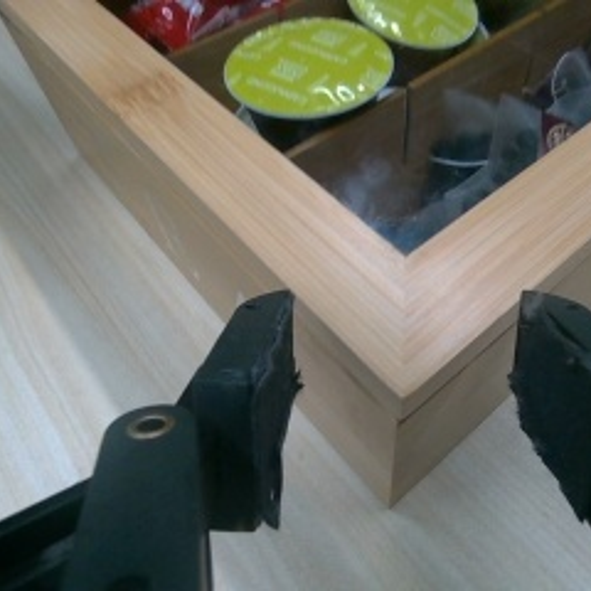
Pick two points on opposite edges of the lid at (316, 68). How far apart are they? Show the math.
Real span ≈ 5.2 cm
Opposite edges: (225, 68), (390, 68)
Apparent span = 390 - 225 = 165 px
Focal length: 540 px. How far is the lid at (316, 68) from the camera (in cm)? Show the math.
Depth = focal length × real span / apparent span = 540 × 5.2 / 165 = 17.0 cm
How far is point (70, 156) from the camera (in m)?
0.269
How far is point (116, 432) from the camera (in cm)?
6.4
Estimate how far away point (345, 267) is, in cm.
10.6
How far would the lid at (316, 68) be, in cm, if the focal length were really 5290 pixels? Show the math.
Depth = focal length × real span / apparent span = 5290 × 5.2 / 165 = 166.7 cm
